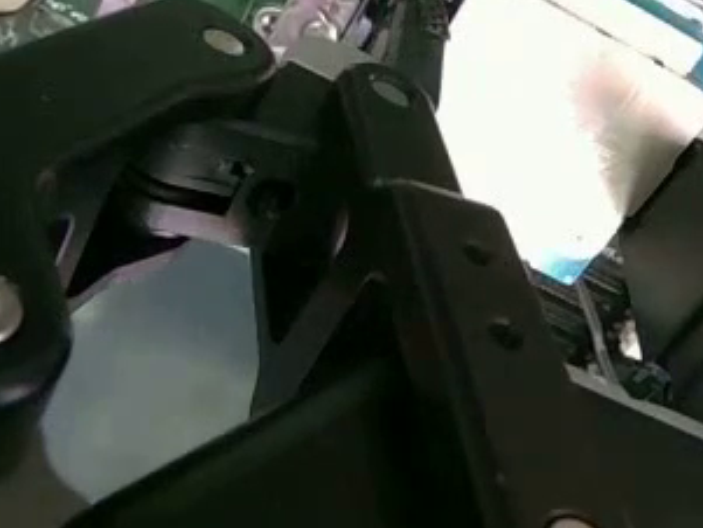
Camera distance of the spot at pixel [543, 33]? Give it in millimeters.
approx. 149 millimeters
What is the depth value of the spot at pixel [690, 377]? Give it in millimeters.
approx. 127 millimeters
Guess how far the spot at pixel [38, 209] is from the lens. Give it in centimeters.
approx. 8.1 centimeters
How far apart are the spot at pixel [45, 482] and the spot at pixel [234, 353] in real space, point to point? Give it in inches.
approx. 7.0 inches
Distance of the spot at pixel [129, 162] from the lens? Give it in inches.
approx. 4.2 inches
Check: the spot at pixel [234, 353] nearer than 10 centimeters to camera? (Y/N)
N
